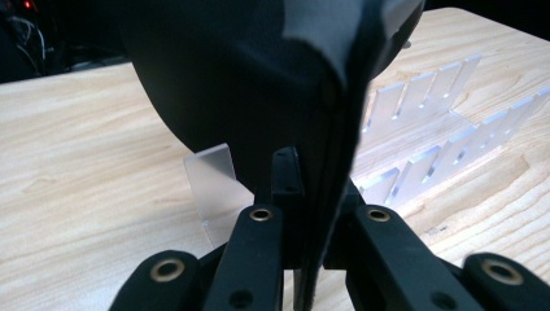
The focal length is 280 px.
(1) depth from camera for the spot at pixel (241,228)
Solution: 6.9 cm.
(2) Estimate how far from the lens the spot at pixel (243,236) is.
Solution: 6.6 cm.
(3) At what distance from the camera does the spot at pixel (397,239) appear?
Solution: 6.4 cm.
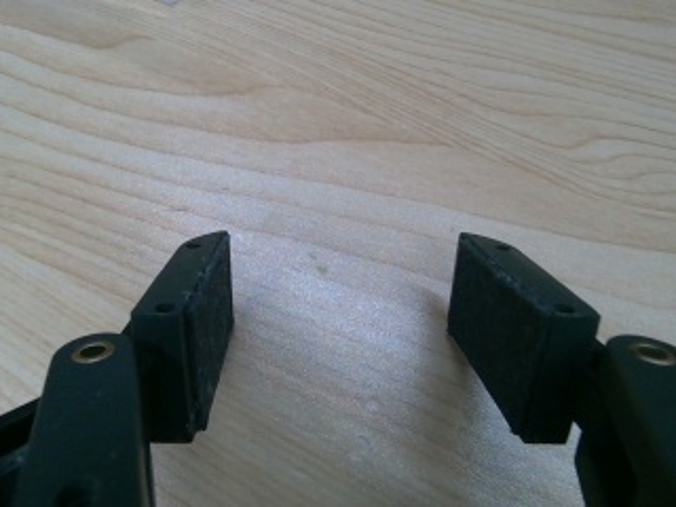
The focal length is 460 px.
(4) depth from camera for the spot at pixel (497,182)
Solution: 13.4 cm.
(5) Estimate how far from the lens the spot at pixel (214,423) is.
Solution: 9.8 cm.
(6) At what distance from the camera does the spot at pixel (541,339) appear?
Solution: 7.0 cm.
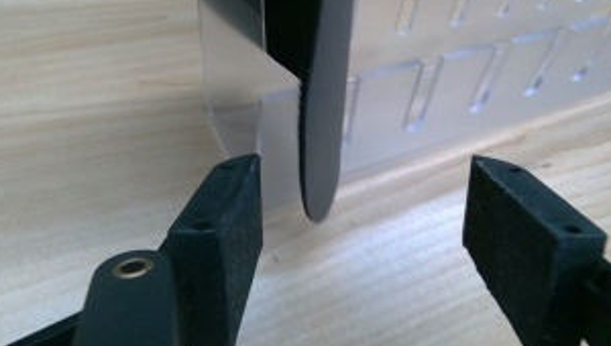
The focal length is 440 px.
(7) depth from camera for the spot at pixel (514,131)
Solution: 31.9 cm.
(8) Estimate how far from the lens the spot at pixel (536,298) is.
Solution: 7.9 cm.
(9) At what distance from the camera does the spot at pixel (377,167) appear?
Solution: 27.8 cm.
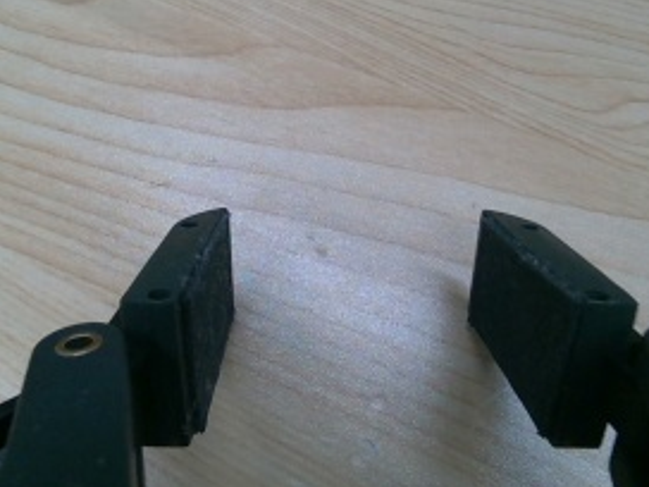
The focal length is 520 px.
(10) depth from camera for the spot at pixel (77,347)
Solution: 6.5 cm.
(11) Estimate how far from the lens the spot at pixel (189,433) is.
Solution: 7.2 cm.
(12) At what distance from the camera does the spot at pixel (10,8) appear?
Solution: 15.3 cm.
